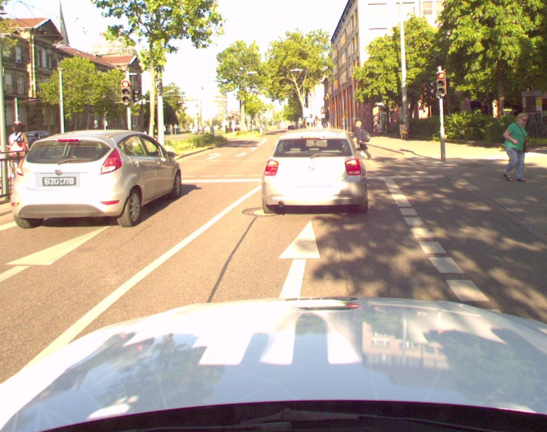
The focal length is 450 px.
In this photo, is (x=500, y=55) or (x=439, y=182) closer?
(x=439, y=182)

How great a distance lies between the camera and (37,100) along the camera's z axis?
68935mm

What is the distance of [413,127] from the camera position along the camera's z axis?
34055 millimetres

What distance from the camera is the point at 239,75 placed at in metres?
61.5

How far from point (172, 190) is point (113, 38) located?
1507 cm

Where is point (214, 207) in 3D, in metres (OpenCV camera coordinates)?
(-1.03, -0.18, 8.43)

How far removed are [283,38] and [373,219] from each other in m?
73.4

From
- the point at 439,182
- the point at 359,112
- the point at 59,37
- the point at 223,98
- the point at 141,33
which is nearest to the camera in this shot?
the point at 439,182

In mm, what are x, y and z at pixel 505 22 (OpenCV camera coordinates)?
(11011, -8901, 19258)

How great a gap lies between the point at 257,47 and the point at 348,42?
610 inches

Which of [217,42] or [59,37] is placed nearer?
[217,42]

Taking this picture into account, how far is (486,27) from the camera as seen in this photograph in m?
23.7

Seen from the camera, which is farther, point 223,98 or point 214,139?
point 223,98

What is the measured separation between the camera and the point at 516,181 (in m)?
10.1

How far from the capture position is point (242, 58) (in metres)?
58.4

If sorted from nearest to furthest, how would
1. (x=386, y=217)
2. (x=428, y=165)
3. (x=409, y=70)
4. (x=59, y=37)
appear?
(x=386, y=217)
(x=428, y=165)
(x=409, y=70)
(x=59, y=37)

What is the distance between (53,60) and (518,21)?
73.4 meters

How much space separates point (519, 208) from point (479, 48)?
15.7 m

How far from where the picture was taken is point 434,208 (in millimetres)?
7633

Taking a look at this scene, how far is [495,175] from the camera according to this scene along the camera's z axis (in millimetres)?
11305

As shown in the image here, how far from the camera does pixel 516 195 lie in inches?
330

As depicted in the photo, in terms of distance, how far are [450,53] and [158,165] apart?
17980 millimetres

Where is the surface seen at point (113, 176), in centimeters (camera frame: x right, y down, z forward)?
(-225, -58, 667)
